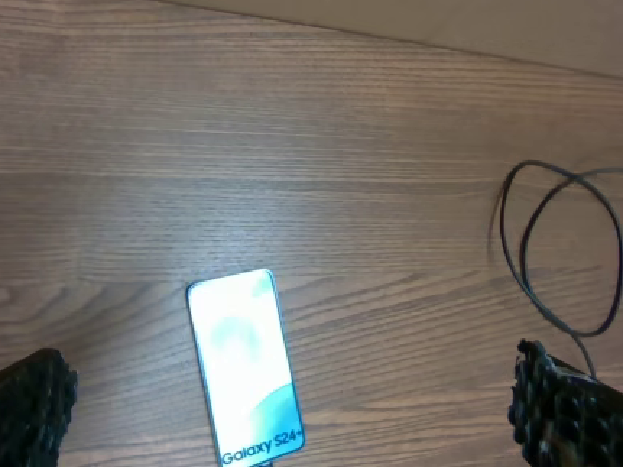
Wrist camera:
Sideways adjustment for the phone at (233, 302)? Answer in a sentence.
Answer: The arm's lateral step to align the jaws with the phone at (233, 302) is 5.5 cm left.
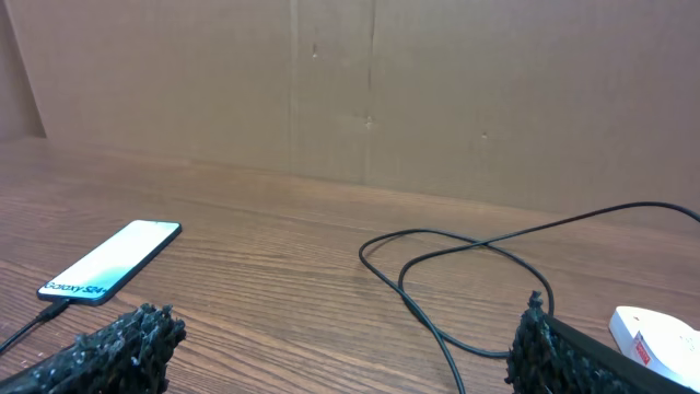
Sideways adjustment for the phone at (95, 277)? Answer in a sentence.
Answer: The arm's lateral step to align the jaws with the phone at (95, 277) is 27.7 cm left.
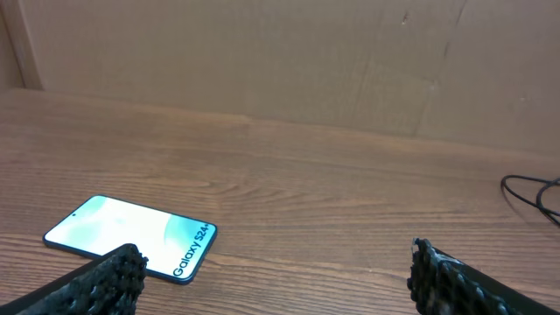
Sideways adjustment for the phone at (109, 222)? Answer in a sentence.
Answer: The arm's lateral step to align the jaws with the phone at (109, 222) is 18.3 cm left.
